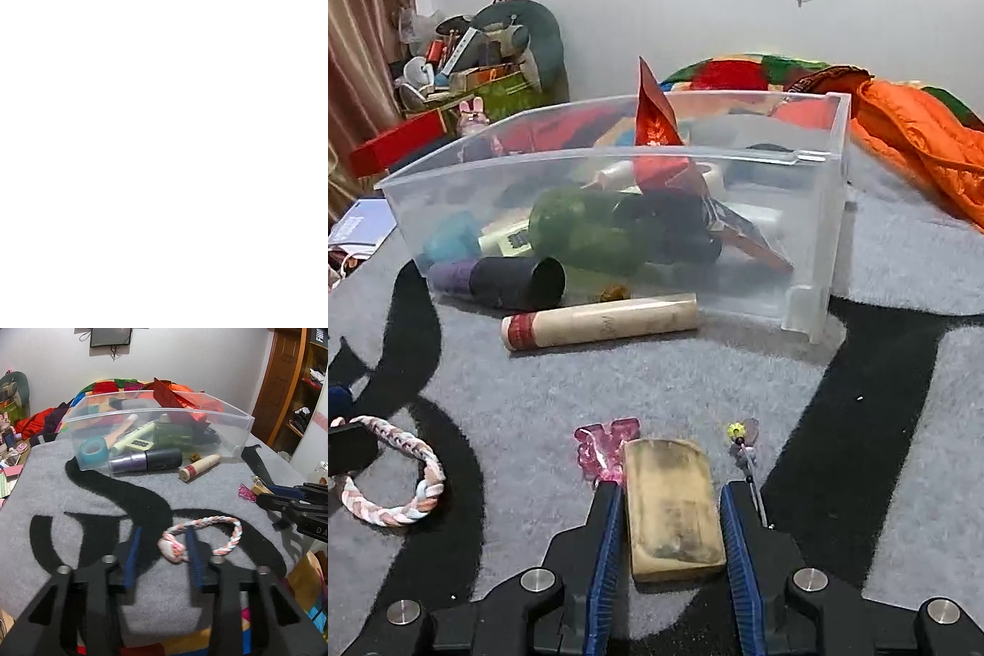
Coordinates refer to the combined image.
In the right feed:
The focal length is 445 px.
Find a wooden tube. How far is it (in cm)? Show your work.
Pixel: (604, 328)
Edge pixels: (501, 335), (697, 310)
Apparent span = sqrt((697 - 501)^2 + (335 - 310)^2) = 198 px
Physical span ≈ 8.3 cm
Depth = focal length * physical span / apparent span = 445 * 8.3 / 198 = 18.7 cm
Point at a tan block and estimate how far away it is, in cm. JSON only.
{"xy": [673, 511], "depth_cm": 11.2}
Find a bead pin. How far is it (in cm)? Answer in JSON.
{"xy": [744, 443], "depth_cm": 14.1}
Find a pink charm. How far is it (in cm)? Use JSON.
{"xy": [604, 446], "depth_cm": 14.4}
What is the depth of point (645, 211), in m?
0.16
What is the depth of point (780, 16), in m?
1.16
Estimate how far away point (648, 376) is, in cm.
16.8
